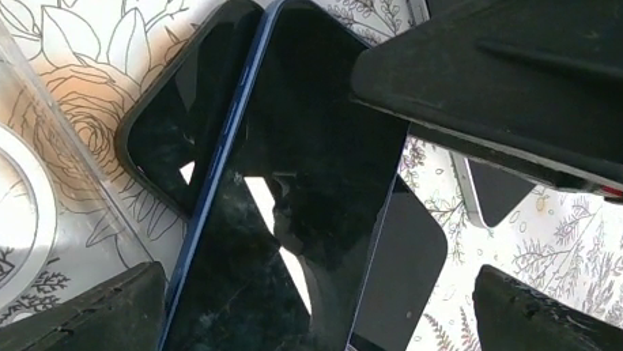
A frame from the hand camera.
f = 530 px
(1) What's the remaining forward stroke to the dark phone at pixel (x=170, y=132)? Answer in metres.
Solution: 0.034
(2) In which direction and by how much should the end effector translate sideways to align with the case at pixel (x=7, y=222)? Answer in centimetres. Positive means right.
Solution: -8.0
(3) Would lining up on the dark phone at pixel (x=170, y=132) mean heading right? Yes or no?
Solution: no
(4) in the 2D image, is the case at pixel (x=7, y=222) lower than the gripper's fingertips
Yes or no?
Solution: no
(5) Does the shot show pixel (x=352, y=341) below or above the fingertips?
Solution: below
